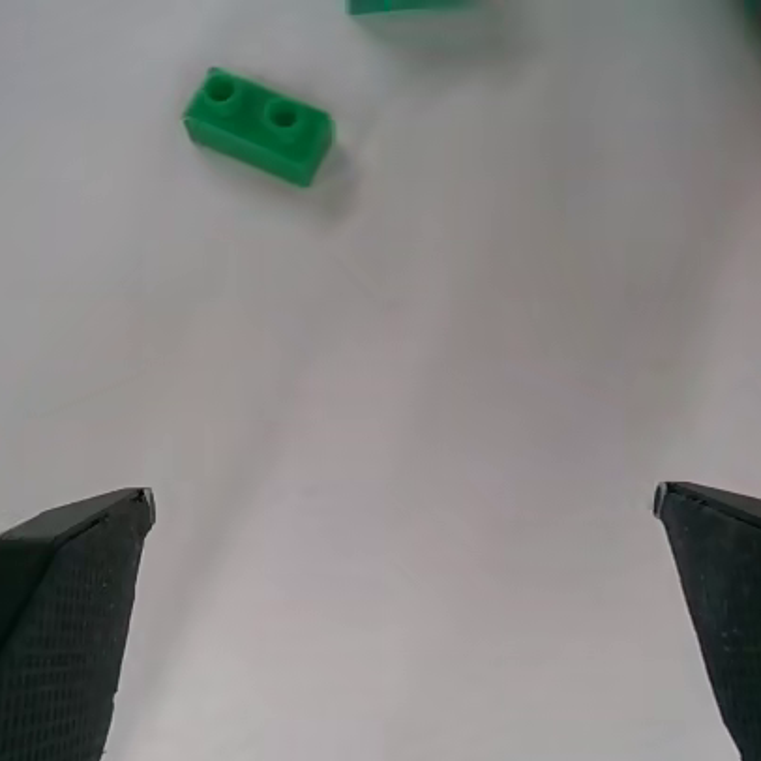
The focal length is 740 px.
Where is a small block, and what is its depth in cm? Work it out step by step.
Location: (261, 124)
Edges: (192, 97), (325, 155)
Apparent size = √((325 − 192)² + (155 − 97)²) = 145 px
Real size ≈ 3.4 cm
Distance = focal length × real size / apparent size = 740 × 3.4 / 145 = 17.4 cm
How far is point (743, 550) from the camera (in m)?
0.082
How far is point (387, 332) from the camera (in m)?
0.175
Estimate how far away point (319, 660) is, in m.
0.157
